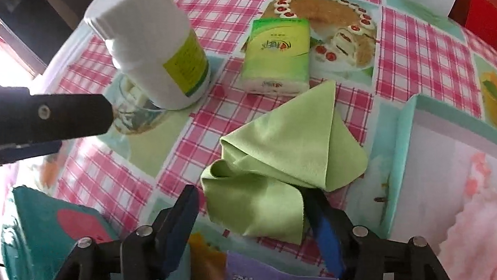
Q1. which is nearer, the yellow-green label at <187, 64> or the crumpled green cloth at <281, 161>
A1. The yellow-green label at <187, 64> and the crumpled green cloth at <281, 161> differ in depth, and the closer of them is the crumpled green cloth.

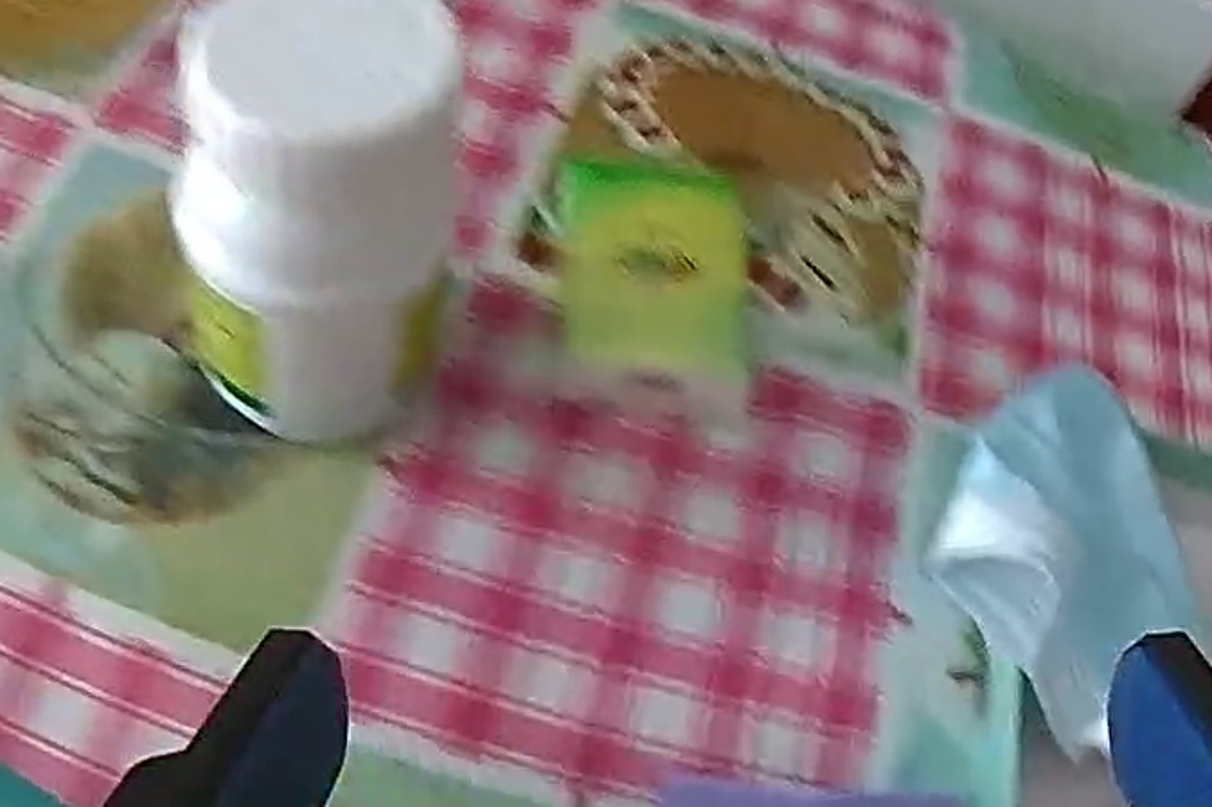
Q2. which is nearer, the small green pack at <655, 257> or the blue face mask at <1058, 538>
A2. The small green pack at <655, 257> and the blue face mask at <1058, 538> differ in depth, and the closer of them is the blue face mask.

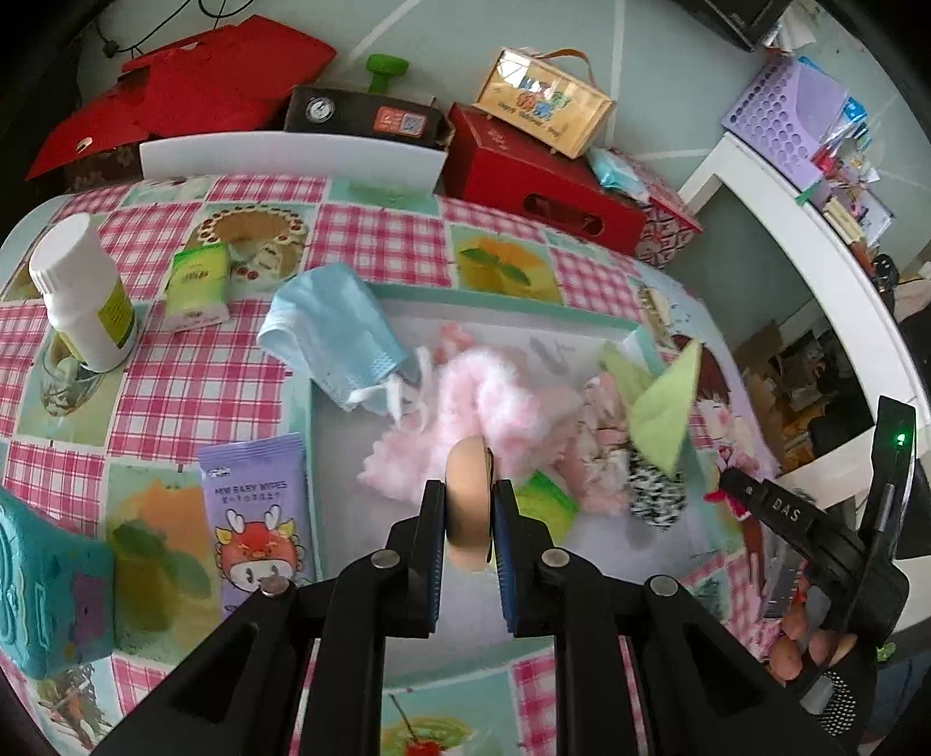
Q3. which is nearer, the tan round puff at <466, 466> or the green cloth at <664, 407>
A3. The tan round puff at <466, 466> and the green cloth at <664, 407> differ in depth, and the closer of them is the tan round puff.

